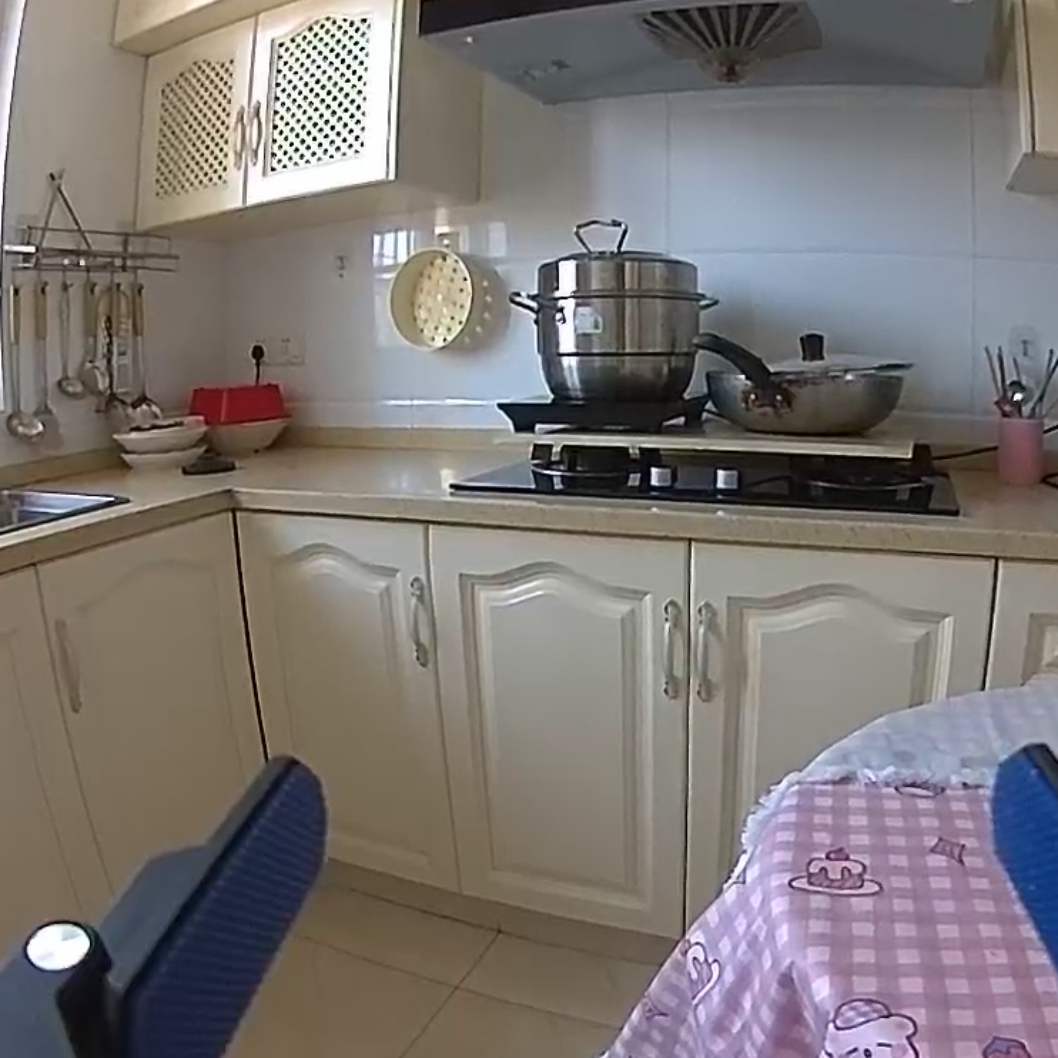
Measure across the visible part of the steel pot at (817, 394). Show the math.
Physical span ≈ 30.5 cm
Edges: (706, 384), (903, 384)
Apparent span = 903 − 706 = 197 px
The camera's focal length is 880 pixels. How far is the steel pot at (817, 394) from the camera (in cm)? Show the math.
Depth = focal length × physical span / apparent span = 880 × 30.5 / 197 = 136.2 cm
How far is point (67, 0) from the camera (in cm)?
133.8
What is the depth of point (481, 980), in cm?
128.6
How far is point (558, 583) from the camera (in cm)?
122.9
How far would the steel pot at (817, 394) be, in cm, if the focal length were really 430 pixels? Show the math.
Depth = focal length × physical span / apparent span = 430 × 30.5 / 197 = 66.6 cm
